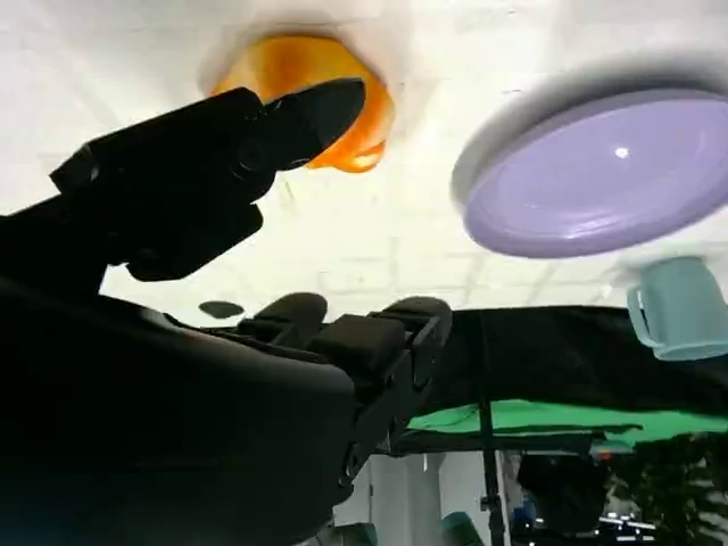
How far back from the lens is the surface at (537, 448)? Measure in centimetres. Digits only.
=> 136.7
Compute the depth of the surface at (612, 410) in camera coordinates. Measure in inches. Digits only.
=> 34.9
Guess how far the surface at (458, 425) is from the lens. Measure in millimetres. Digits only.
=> 962
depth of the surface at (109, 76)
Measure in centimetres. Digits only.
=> 23.8
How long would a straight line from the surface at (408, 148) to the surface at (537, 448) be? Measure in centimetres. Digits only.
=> 133.2
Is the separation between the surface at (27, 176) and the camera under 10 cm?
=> No.
